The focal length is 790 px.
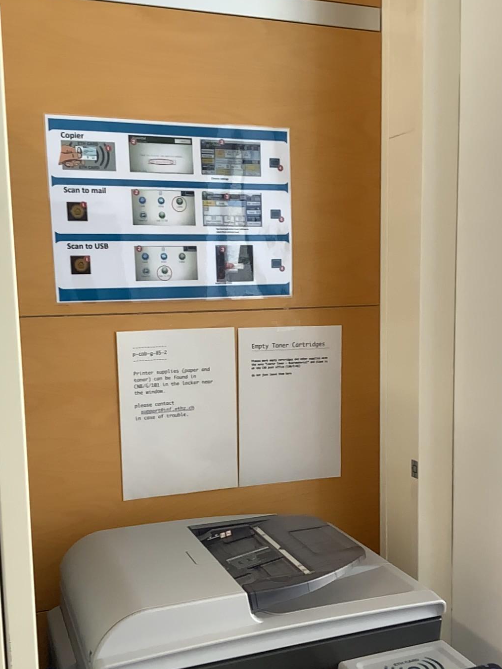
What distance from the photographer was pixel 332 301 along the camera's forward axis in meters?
1.49

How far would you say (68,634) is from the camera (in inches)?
43.8

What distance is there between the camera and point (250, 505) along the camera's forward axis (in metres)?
1.46

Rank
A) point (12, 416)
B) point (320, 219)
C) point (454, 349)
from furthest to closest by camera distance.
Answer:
point (320, 219) → point (454, 349) → point (12, 416)

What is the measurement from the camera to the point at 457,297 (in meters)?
1.29

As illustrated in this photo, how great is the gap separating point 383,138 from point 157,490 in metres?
0.72

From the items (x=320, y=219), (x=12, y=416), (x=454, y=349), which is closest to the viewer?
(x=12, y=416)

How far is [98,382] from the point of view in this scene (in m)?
1.35

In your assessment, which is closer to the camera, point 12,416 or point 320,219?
point 12,416

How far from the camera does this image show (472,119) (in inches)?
49.0

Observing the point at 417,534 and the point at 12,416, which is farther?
the point at 417,534

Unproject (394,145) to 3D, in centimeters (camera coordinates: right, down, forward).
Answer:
(24, -31, 131)

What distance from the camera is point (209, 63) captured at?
4.52ft

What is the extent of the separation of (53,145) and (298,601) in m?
0.80

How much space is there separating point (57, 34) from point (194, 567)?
2.78ft

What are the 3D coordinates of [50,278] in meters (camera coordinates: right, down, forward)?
(-0.33, -0.09, 1.30)

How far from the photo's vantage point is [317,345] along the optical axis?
148 centimetres

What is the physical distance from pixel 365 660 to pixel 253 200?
794 mm

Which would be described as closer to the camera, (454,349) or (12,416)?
(12,416)

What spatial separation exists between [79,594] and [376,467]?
598mm

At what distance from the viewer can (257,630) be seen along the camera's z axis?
98cm

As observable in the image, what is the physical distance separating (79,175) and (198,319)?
1.02 ft

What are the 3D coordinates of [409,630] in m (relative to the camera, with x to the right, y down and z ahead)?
(0.22, 0.41, 1.06)
